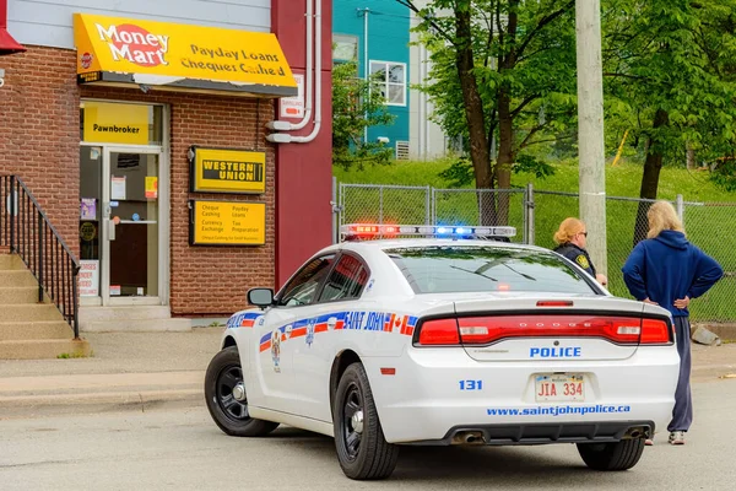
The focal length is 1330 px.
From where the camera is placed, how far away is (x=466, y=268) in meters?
8.58

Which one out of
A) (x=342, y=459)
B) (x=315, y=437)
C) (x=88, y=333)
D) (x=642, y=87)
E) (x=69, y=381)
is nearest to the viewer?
(x=342, y=459)

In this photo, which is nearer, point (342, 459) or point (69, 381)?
point (342, 459)

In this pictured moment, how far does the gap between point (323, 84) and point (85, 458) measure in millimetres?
11913

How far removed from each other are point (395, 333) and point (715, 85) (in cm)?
1719

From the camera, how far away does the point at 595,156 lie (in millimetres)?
14391

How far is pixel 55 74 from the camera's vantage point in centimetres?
1827

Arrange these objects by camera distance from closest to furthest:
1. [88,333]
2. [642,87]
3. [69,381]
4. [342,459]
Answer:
[342,459]
[69,381]
[88,333]
[642,87]

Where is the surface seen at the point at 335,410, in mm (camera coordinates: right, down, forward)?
(-203, 1029, 8273)

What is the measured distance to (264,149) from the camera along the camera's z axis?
20.0 m

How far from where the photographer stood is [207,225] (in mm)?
19531

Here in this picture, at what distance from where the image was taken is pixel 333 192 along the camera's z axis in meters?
19.9

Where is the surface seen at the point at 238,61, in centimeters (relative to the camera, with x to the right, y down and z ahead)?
(-186, -263, 1902)

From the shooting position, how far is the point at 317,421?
879 cm

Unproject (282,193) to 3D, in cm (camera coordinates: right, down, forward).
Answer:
(-129, -79, 2011)

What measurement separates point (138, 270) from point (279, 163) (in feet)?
8.74

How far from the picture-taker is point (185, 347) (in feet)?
55.8

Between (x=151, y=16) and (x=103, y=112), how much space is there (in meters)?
1.53

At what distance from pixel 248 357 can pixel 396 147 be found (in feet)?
106

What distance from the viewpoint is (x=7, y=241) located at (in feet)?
58.4

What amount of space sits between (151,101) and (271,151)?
203cm

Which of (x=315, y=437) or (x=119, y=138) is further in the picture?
(x=119, y=138)

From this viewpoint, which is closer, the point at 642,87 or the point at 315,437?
the point at 315,437
